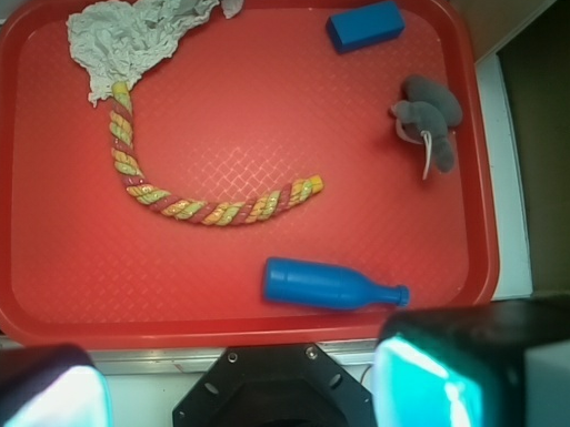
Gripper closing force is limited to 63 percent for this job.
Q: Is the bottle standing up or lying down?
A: The bottle is lying on its side.
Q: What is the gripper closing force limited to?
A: 63 percent
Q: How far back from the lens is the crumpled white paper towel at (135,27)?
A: 302 mm.
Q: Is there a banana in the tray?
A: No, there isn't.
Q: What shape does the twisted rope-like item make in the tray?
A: It bends in a curve, a bit like the letter J or L.
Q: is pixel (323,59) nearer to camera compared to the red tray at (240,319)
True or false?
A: False.
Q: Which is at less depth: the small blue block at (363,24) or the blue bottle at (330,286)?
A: The blue bottle.
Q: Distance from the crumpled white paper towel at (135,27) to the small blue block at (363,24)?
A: 199 mm.
